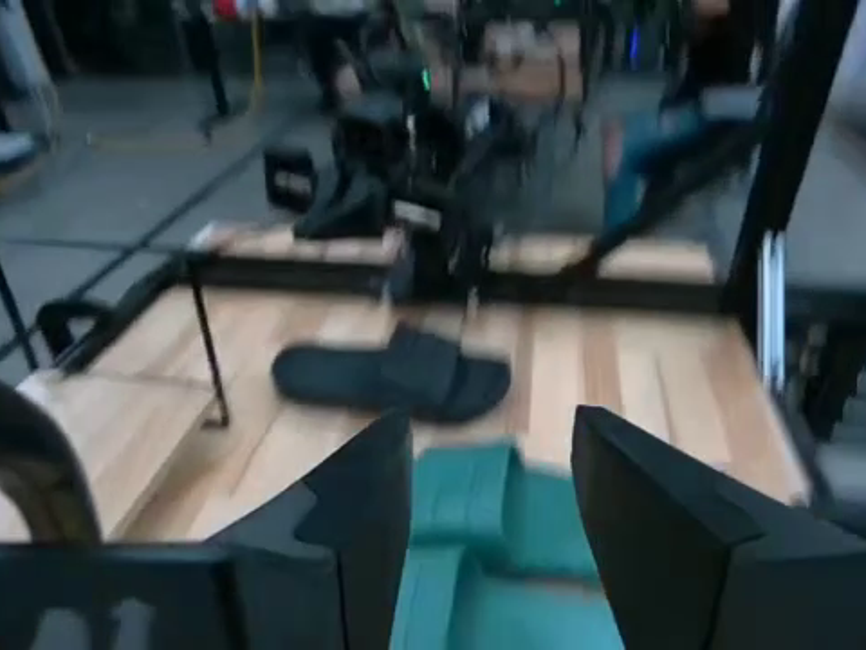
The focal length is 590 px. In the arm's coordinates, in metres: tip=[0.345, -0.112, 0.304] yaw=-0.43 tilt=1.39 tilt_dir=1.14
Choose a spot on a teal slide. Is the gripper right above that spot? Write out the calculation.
Teal slide: at (493, 506)
Going straight down, the gripper lands: below the picture
Gap right in the picture ≈ 0.031 m
Gap up in the picture ≈ 0.209 m
Picture right, in the arm's axes = (cos(yaw), sin(yaw)) = (cos(-0.43), sin(-0.43)) = (0.909, -0.417)
Picture up, in the arm's axes = (-sin(yaw), cos(yaw)) = (0.417, 0.909)
Move = gap right · picture right + gap up · picture up = 0.031 · (0.909, -0.417) + 0.209 · (0.417, 0.909) = (0.115, 0.177) m
Target = tip + move = (0.345, -0.112) + (0.115, 0.177) = (0.460, 0.065) m
Length of the move = √(0.115² + 0.177²) = 0.211 m
Lined up (within 0.02 m)? 0.211 ≥ 0.02, so no
